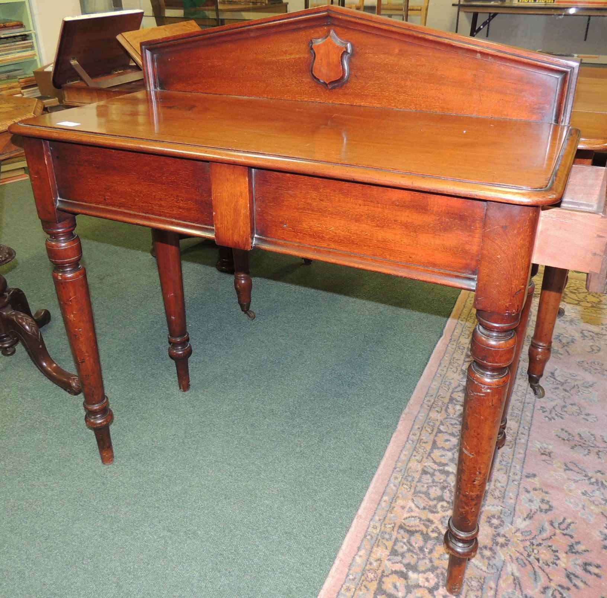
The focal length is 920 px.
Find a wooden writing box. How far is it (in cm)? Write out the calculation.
Location: (96, 57)
Endpoints: (76, 105), (117, 11)
Apparent span = √((117 − 76)² + (105 − 11)²) = 103 px
Actual span ≈ 31.8 cm
Depth = focal length × actual span ÷ apparent span = 920 × 31.8 ÷ 103 = 284.0 cm
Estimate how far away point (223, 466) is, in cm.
197.2
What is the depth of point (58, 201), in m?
1.691
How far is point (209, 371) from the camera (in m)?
2.326
